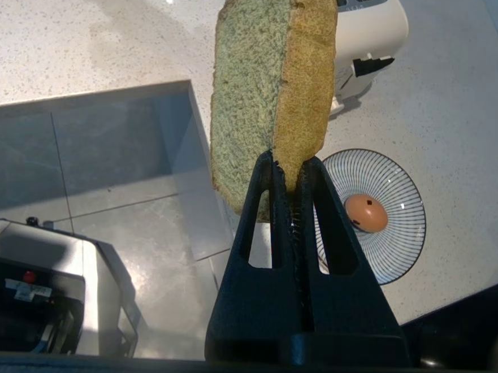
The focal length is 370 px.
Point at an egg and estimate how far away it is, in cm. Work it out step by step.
Pixel: (365, 212)
Edge pixels: (357, 194), (376, 232)
Size in the image = √((376 − 357)² + (232 − 194)²) = 42 px
Real size ≈ 5.3 cm
Distance from the camera = focal length × real size ÷ size in the image = 370 × 5.3 ÷ 42 = 46.7 cm
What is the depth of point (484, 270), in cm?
54.6
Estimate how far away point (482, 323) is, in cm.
52.4
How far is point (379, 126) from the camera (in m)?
0.559
